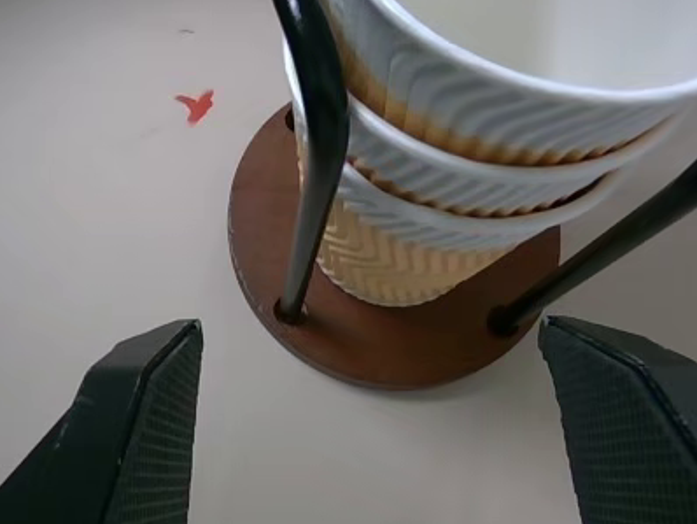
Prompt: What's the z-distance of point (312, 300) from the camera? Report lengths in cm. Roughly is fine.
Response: Around 21 cm.

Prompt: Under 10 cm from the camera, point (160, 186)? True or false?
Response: false

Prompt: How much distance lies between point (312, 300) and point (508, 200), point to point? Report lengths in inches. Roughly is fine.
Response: My estimate is 4 in.

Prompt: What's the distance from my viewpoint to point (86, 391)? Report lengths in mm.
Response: Roughly 72 mm.

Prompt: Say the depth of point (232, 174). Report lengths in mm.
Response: Roughly 227 mm from the viewpoint.

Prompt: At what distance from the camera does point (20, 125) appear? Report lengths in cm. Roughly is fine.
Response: 22 cm or so.

